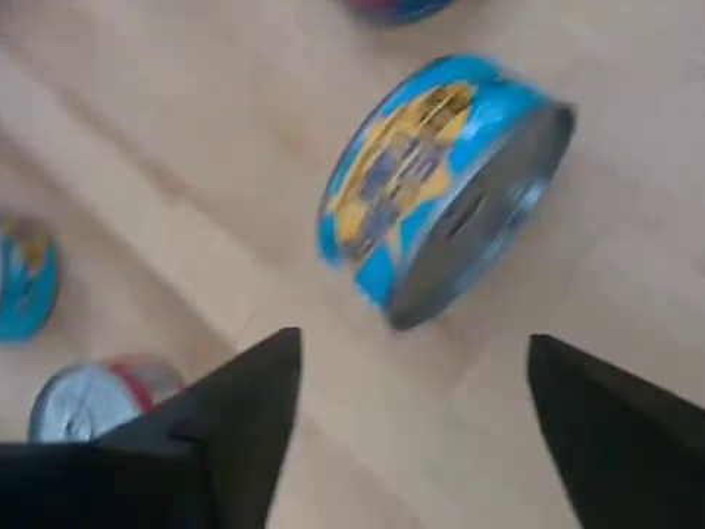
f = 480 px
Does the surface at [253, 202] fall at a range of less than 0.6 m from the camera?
yes

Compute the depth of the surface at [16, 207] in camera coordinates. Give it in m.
Relative to the camera, the surface at [16, 207] sits at a depth of 0.320 m.

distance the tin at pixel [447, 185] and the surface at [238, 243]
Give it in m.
A string stretched from the tin at pixel [447, 185] to the surface at [238, 243] would measure 0.154 m.

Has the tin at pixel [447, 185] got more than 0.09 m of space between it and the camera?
yes

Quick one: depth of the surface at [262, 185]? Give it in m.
The scene depth at the surface at [262, 185] is 0.238 m.

